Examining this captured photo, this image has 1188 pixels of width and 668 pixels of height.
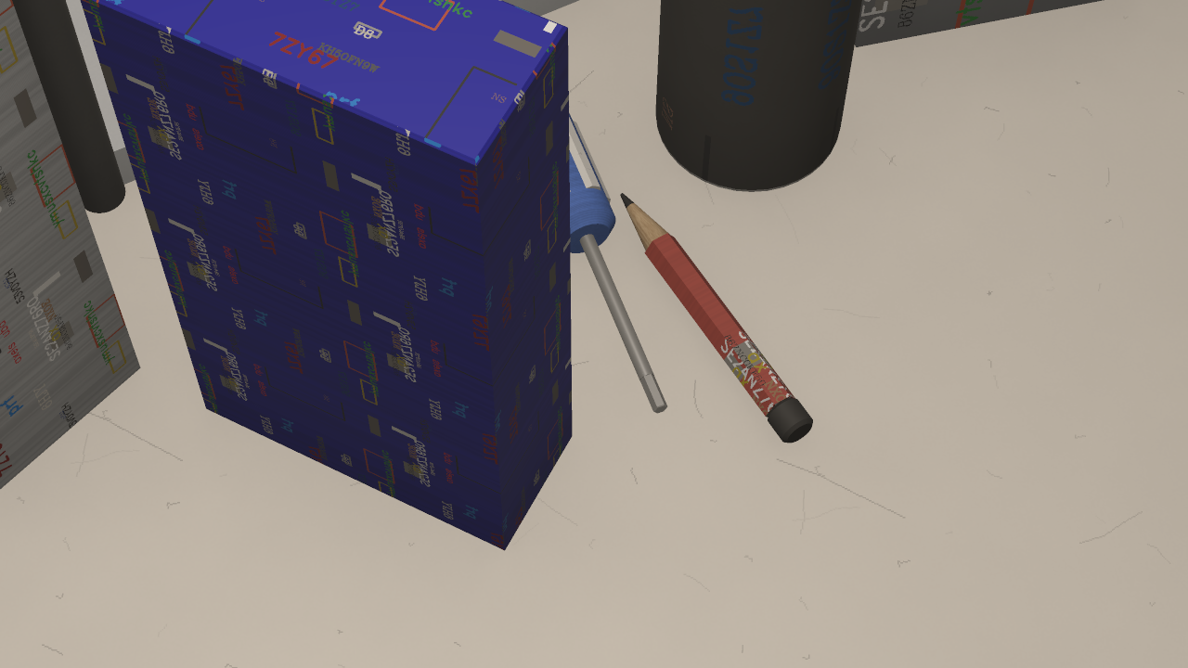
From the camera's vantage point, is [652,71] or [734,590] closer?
[734,590]

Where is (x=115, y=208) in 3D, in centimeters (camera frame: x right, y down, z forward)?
(-13.5, -3.5, 62.2)

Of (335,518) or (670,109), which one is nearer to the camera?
(335,518)

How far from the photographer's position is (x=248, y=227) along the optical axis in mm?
488

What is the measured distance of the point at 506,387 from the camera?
1.655ft

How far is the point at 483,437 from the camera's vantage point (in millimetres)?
518

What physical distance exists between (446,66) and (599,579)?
17.9 cm

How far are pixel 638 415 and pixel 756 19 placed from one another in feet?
0.36

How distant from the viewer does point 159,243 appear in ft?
1.70

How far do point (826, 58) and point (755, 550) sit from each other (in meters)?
0.13

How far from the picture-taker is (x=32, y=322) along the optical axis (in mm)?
541

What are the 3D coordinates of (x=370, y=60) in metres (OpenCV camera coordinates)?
(-0.044, -0.053, 0.431)

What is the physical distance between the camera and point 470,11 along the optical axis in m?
0.44

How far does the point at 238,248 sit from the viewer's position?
19.66 inches

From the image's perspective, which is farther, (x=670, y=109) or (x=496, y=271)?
(x=670, y=109)

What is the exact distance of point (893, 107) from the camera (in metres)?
0.64

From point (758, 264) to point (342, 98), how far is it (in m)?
0.21
